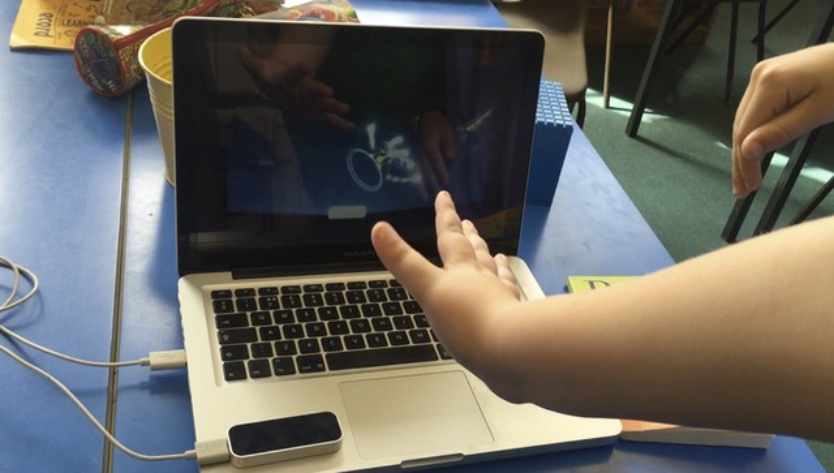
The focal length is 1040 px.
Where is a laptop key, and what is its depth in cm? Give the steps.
Position in the image: (381, 357)
Edge pixels: (327, 361), (435, 352)
Apparent span = √((435 - 327)² + (361 - 352)²) = 108 px
True span ≈ 9.1 cm
Distance from the camera = focal length · true span / apparent span = 1040 · 9.1 / 108 = 87.6 cm
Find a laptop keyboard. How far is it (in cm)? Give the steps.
Position in the image: (321, 329)
Edge pixels: (216, 329), (430, 329)
Apparent span = 430 - 216 = 214 px
True span ≈ 18.2 cm
Distance from the camera = focal length · true span / apparent span = 1040 · 18.2 / 214 = 88.4 cm
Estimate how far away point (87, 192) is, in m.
1.037
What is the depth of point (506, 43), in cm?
93.4
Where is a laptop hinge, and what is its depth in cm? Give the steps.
Position in the image: (306, 270)
Edge pixels: (232, 274), (383, 266)
Apparent span = √((383 - 232)² + (274 - 266)²) = 151 px
True span ≈ 13.8 cm
Distance from the camera = focal length · true span / apparent span = 1040 · 13.8 / 151 = 95.0 cm
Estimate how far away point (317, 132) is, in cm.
92.4
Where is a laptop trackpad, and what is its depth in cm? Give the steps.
Position in the image: (413, 415)
Edge pixels: (348, 415), (482, 416)
Apparent span = √((482 - 348)² + (416 - 415)²) = 134 px
True span ≈ 10.8 cm
Distance from the camera = focal length · true span / apparent span = 1040 · 10.8 / 134 = 83.8 cm
